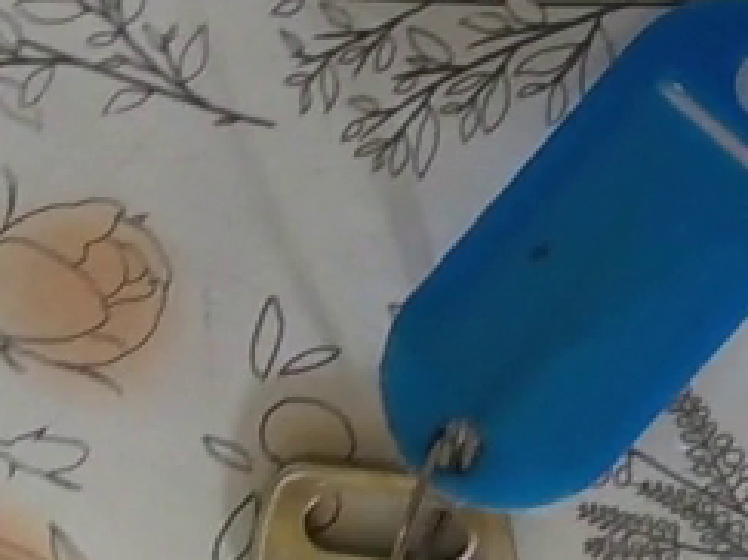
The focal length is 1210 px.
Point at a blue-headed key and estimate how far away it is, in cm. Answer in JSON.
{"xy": [657, 216], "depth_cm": 9.8}
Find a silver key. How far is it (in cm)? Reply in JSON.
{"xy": [327, 524], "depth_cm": 11.2}
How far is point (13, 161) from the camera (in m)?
0.110
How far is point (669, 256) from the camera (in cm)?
9.8
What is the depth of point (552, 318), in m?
0.100
